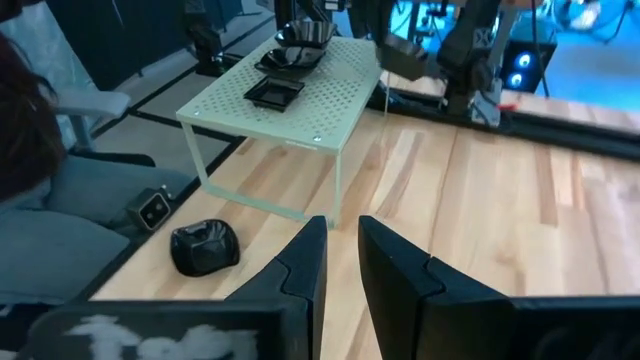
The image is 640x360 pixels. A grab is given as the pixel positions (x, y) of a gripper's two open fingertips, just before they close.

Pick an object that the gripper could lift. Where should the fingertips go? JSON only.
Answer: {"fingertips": [[132, 229], [171, 188]]}

